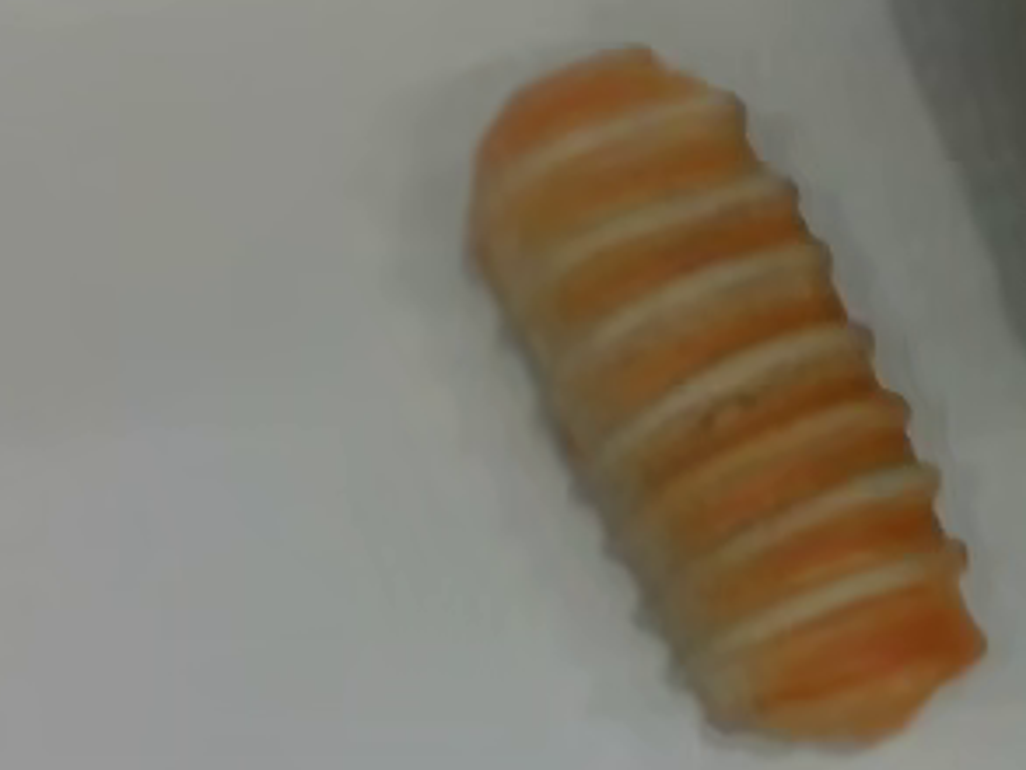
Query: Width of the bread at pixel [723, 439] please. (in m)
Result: Looks like 0.066 m.
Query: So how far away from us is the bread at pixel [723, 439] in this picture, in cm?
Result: It's 40.8 cm away.
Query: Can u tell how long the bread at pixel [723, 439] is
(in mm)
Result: I'd guess 149 mm.
